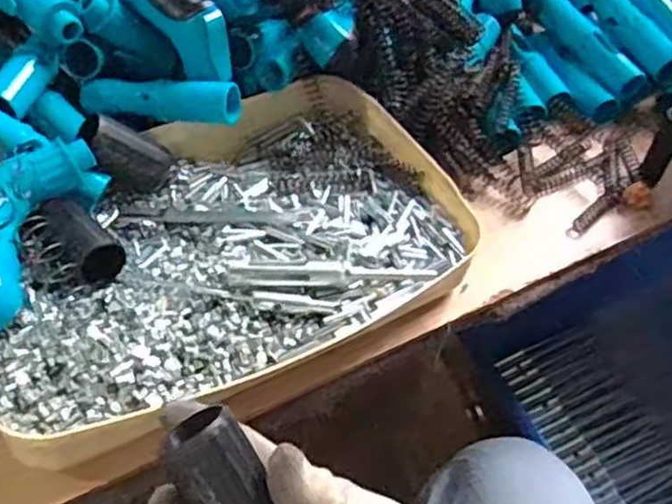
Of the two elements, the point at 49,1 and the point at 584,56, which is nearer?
the point at 49,1

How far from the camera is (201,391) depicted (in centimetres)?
39.1

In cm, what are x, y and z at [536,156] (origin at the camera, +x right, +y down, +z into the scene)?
(16.9, -8.1, 60.0)

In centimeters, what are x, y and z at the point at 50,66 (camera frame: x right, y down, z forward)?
(-20.8, -13.5, 50.1)

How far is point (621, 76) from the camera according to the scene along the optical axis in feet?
2.06

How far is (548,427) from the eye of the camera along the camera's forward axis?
772mm

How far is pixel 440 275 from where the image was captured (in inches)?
18.26

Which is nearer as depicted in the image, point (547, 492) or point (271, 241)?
point (271, 241)

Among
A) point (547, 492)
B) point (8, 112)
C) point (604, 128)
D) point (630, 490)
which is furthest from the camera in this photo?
point (630, 490)

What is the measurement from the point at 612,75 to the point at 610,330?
0.30m

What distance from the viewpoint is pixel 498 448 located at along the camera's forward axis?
1.931 ft

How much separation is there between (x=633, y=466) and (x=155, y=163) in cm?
57.8

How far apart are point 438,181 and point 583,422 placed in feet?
1.32

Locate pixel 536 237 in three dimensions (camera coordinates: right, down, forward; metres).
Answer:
(0.154, -0.011, 0.547)

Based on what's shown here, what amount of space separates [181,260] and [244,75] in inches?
6.72

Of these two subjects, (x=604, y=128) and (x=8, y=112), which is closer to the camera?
(x=8, y=112)

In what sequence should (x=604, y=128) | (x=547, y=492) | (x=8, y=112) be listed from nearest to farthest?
(x=8, y=112) < (x=547, y=492) < (x=604, y=128)

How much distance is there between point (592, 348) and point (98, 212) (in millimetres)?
567

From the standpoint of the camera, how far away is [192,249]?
466mm

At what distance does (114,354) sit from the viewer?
1.263ft

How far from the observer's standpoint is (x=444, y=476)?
60.6 cm

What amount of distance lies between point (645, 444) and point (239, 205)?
52.8 cm

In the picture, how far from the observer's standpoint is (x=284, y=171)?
21.47 inches
